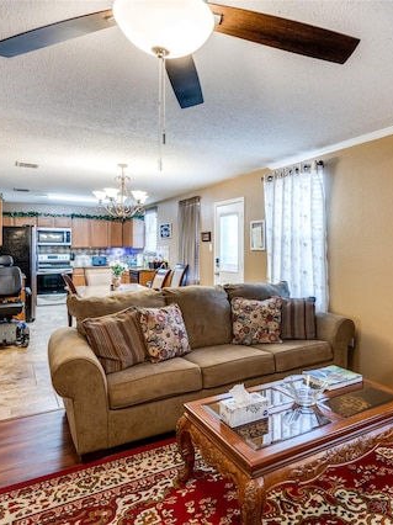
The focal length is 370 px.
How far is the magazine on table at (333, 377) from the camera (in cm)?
246.5
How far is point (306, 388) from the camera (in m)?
2.219
